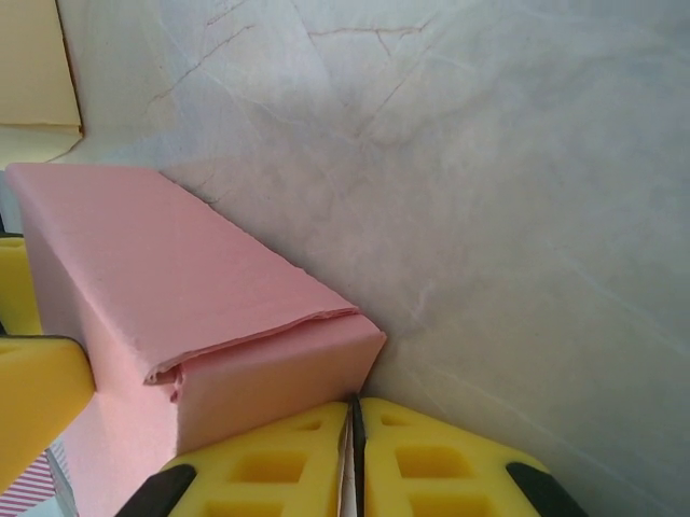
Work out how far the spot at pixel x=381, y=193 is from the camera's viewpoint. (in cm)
Around 8.0 centimetres
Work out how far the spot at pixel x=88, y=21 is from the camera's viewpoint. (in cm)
Around 16.4 centimetres
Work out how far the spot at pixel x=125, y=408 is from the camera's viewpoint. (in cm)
Around 8.2 centimetres
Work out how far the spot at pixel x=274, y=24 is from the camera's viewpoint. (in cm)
Around 9.0 centimetres
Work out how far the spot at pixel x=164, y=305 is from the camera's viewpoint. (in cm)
Around 7.6 centimetres
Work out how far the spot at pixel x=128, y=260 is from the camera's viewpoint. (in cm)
Around 8.9 centimetres
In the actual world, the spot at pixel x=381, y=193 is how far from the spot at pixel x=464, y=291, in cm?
Around 2.4 centimetres
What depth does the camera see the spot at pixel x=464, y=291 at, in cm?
Around 7.1 centimetres
